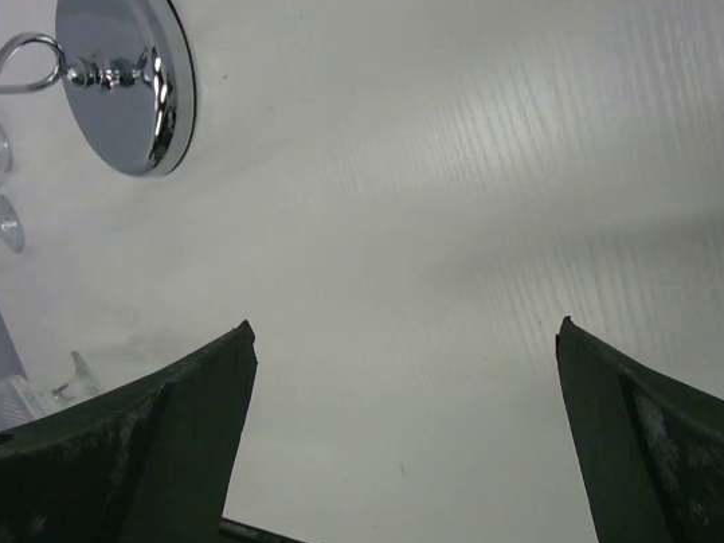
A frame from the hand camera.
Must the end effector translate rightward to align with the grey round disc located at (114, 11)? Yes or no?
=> no
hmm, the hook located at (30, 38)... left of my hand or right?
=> left
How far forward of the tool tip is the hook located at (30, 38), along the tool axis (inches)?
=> 9.0
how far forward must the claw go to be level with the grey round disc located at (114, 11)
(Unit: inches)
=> 10.4
